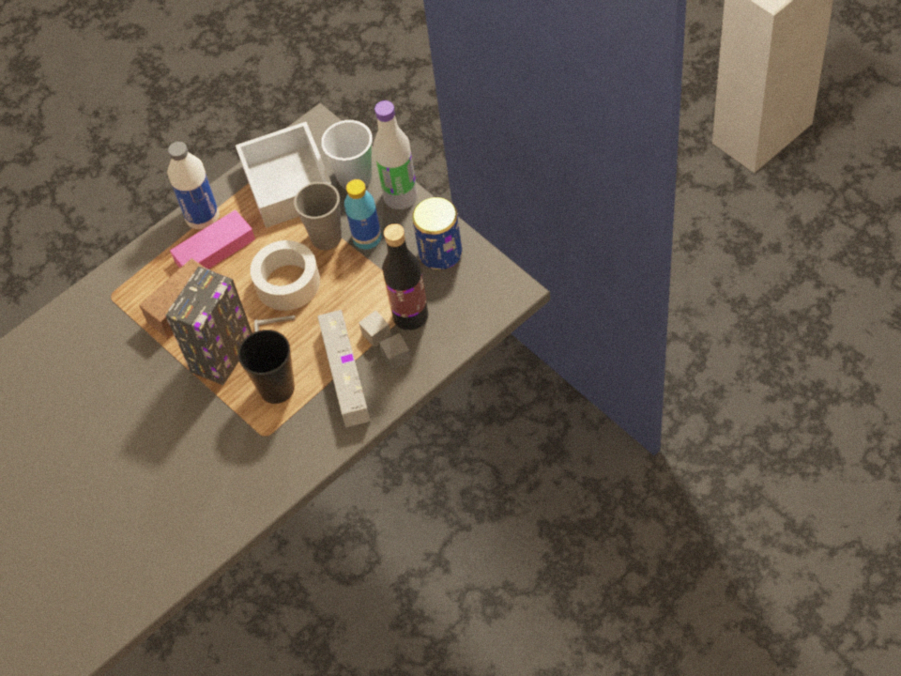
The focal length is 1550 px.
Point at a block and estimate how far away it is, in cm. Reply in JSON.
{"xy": [215, 241], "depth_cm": 263.3}
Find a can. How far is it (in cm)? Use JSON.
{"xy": [437, 233], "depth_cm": 251.2}
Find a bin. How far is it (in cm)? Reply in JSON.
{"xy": [281, 170], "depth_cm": 274.1}
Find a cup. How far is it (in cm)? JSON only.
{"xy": [320, 214], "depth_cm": 264.4}
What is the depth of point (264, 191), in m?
2.719
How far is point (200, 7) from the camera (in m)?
4.274
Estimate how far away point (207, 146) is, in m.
4.005
